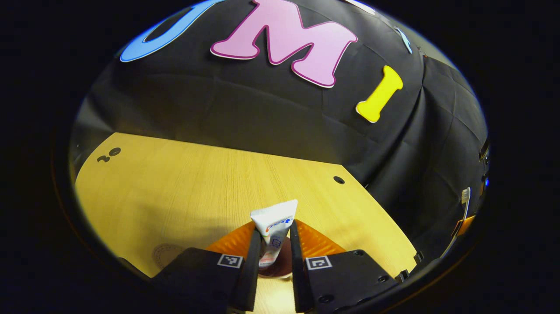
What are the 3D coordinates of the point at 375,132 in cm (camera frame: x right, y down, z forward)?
(39.7, -12.7, 46.9)

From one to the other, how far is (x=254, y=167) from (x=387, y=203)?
84.0 centimetres

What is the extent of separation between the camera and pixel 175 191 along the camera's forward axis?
0.722 feet

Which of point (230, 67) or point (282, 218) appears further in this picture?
point (230, 67)

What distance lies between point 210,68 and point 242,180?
1.047 feet

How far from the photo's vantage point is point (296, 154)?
0.49 m

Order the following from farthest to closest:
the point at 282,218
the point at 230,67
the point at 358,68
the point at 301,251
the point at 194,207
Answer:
the point at 358,68 → the point at 230,67 → the point at 194,207 → the point at 282,218 → the point at 301,251

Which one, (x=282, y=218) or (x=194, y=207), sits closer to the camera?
(x=282, y=218)

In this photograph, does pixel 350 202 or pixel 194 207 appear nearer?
pixel 194 207

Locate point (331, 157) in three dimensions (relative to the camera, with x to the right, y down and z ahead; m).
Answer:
(0.212, -0.008, 0.541)

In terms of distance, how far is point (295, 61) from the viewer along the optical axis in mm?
254

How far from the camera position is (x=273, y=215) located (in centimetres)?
10.2

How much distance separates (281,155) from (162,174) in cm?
37.7

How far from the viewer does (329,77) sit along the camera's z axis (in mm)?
294

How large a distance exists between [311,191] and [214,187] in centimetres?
25.0

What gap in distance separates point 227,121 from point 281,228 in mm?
334

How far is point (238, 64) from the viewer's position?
9.26 inches

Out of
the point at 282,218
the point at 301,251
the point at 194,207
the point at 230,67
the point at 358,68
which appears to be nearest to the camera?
the point at 301,251

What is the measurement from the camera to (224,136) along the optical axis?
382mm

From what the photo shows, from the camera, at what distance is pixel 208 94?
10.82 inches

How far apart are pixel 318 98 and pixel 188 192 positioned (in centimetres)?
41.0

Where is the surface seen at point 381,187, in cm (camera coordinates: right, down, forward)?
(61.8, 19.8, 66.4)

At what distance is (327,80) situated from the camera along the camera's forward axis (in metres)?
0.30
